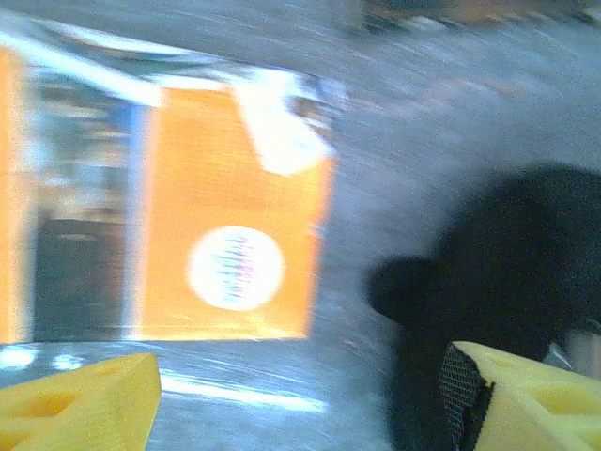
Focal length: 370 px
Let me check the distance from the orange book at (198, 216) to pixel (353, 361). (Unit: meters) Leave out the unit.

0.149

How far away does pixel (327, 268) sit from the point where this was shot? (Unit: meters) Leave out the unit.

0.244

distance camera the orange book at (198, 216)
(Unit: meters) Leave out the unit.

0.206

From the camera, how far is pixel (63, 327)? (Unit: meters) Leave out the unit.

0.197

